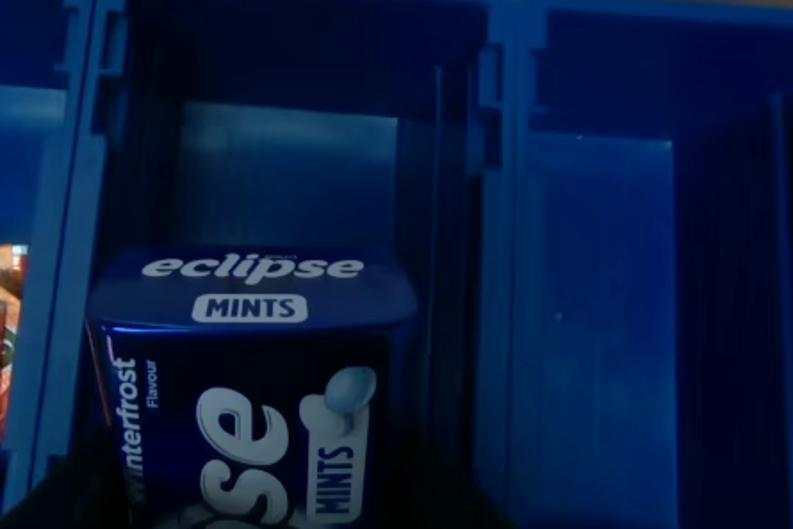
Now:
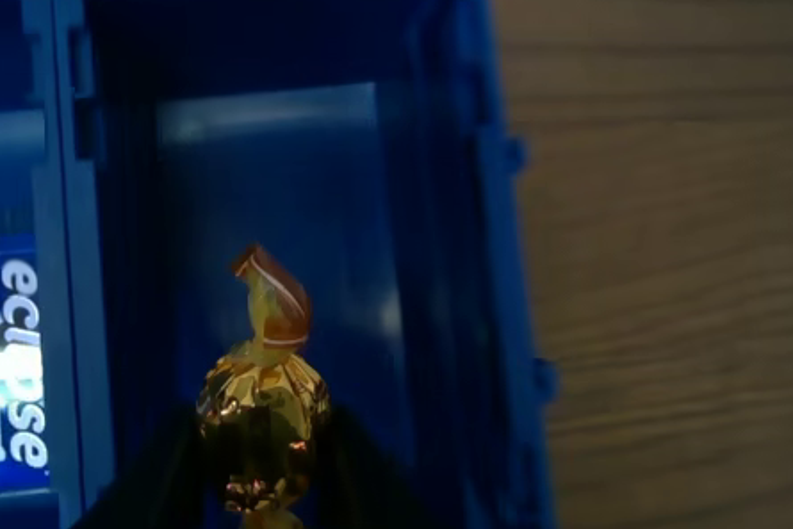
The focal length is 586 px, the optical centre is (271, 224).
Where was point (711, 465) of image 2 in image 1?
out of view
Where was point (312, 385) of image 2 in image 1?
on the gripper
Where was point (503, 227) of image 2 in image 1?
moved
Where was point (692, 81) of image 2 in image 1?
out of view
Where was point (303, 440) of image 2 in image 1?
on the gripper
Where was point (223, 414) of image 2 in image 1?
on the gripper
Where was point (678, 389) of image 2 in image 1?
out of view
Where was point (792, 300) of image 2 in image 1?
out of view
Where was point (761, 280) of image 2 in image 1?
out of view
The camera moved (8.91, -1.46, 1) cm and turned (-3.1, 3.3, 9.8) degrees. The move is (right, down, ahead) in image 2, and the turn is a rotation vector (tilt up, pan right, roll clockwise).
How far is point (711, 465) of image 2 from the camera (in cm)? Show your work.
Same point in image 1: out of view, so can't triangulate
Depth by eye ≈ 21.4 cm
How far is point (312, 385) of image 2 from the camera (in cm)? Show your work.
Same point in image 1: it moves with the camera, so can't triangulate
Depth by eye ≈ 8.4 cm
